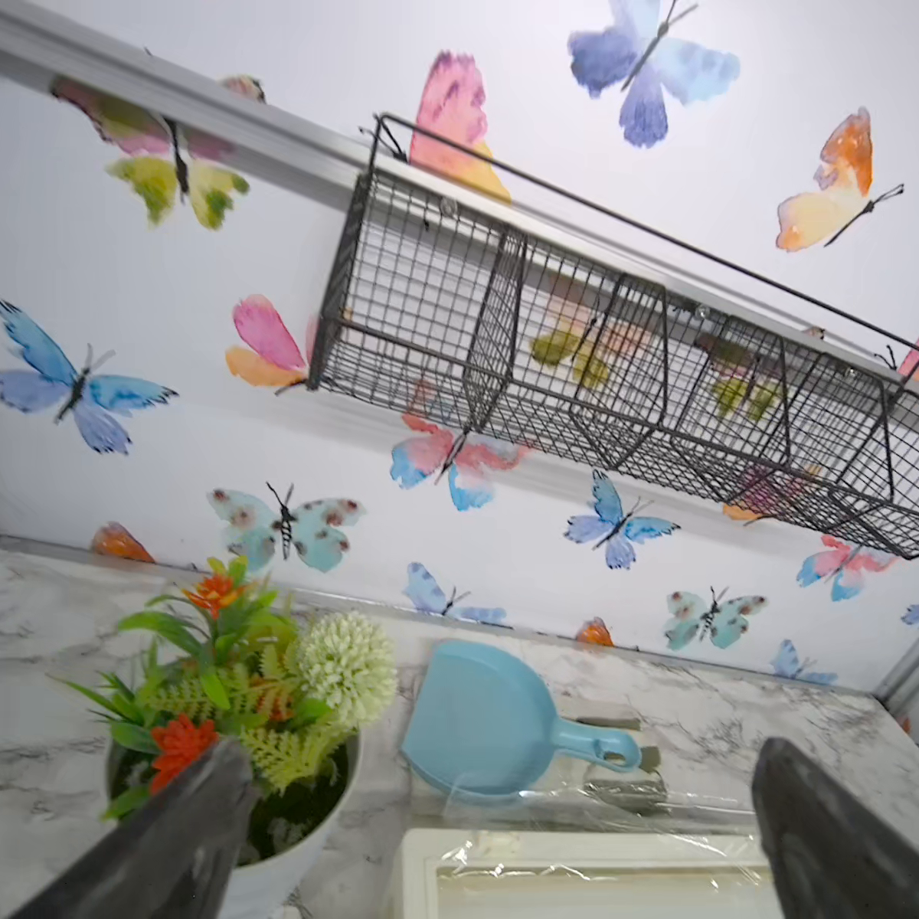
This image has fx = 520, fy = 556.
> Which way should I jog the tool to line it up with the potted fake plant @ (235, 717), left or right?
Left.
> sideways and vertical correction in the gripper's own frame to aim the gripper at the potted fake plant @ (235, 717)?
Left by 12.6 centimeters / down by 12.8 centimeters.
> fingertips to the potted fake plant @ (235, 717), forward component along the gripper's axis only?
Roughly 11.2 centimeters.
